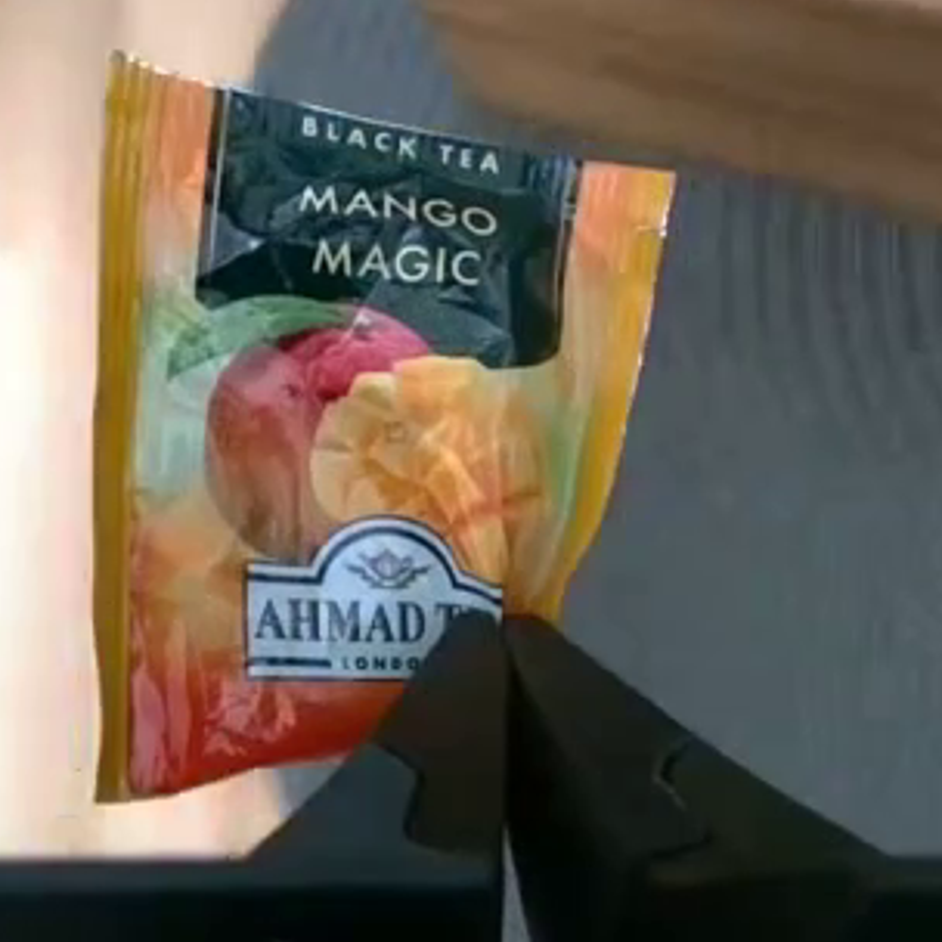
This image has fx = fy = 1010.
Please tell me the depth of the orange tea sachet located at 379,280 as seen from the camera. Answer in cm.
11.0

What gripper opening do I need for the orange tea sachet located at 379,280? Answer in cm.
5.6

